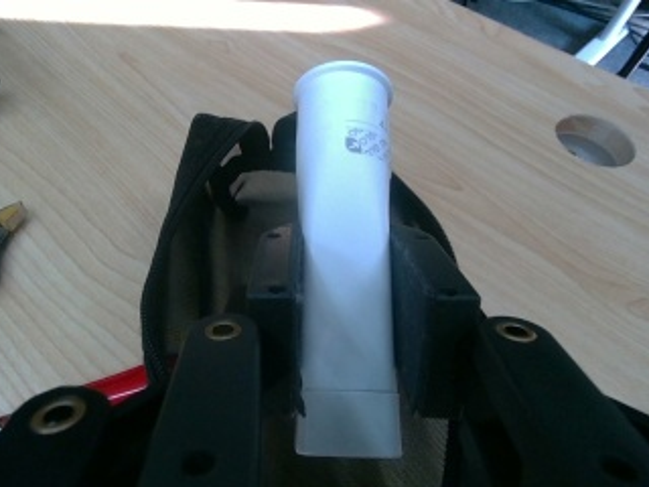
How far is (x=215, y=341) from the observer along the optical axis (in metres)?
0.068

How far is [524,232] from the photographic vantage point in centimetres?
24.4

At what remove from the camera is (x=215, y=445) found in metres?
0.049

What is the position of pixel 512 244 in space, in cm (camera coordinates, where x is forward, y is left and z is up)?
(23.8, -9.9, -0.1)

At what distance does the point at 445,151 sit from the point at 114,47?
24.1 cm

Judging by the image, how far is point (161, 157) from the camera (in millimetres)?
249

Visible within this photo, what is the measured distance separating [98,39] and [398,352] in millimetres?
328

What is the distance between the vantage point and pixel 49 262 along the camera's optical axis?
0.202 meters

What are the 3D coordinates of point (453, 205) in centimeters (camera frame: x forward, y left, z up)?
(25.0, -7.1, 2.1)

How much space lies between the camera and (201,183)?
0.139 metres

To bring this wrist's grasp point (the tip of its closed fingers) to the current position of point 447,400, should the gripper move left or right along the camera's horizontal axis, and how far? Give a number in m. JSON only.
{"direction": "right", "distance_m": 0.020}

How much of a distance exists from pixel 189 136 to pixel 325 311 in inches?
4.44

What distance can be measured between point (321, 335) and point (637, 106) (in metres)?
0.341

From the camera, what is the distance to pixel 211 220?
0.213m

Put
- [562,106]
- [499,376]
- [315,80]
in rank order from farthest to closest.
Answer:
1. [562,106]
2. [315,80]
3. [499,376]

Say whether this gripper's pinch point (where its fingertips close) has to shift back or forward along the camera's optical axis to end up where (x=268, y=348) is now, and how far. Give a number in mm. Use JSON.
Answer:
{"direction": "back", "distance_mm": 35}

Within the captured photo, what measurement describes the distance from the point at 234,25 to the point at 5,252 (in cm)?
23.4

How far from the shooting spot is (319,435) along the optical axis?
0.290 ft

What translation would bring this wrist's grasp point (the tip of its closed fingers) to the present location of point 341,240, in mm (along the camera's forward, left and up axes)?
(-14, -1, 7)

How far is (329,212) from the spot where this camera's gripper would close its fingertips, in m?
0.017

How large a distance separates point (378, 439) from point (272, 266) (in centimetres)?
4.0

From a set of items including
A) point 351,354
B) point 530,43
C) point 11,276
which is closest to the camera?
point 351,354

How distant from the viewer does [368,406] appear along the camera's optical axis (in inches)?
3.52

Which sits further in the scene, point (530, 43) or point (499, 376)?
point (530, 43)

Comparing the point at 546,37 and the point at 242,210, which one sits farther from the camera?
the point at 546,37

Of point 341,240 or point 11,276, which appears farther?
point 11,276

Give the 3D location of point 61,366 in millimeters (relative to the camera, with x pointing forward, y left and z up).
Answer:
(176, 109, -51)
